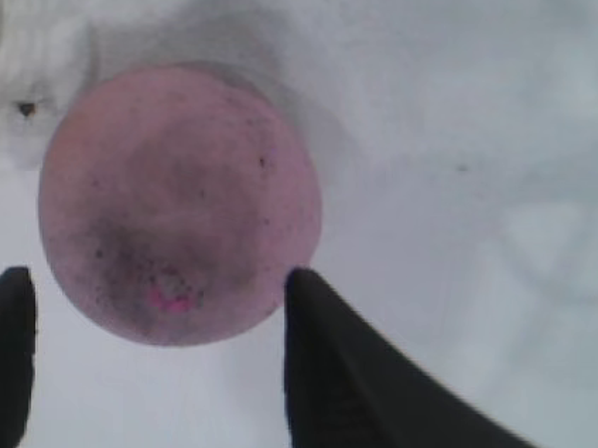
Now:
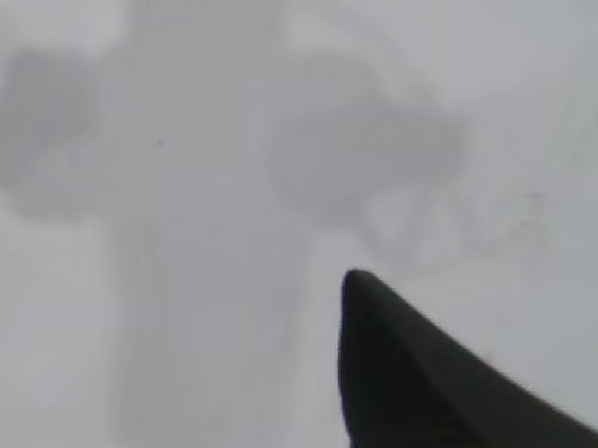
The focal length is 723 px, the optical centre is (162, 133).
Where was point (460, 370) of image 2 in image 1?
on the gripper
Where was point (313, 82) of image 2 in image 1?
out of view
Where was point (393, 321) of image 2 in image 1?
on the gripper
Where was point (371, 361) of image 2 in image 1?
on the gripper
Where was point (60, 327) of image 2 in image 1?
[537, 274]
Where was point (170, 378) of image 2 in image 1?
out of view
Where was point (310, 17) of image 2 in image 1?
out of view
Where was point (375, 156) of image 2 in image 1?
out of view
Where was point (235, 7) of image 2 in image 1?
out of view
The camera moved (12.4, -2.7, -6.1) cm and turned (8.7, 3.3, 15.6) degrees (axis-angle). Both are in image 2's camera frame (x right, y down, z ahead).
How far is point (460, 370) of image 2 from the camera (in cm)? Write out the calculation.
In image 1: it moves with the camera, so can't triangulate
Estimated depth ≈ 8.9 cm
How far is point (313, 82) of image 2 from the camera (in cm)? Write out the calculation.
In image 1: out of view, so can't triangulate
Estimated depth ≈ 22.9 cm
